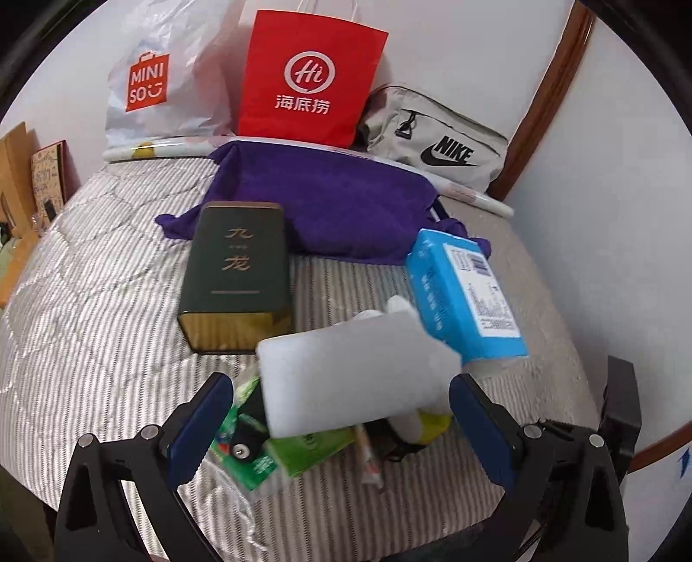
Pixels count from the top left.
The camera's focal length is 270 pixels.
Would you say the white soap-like block is wider than 2.1 cm? (yes/no)
yes

What's the depth of the white soap-like block in this frame? [cm]
11.9

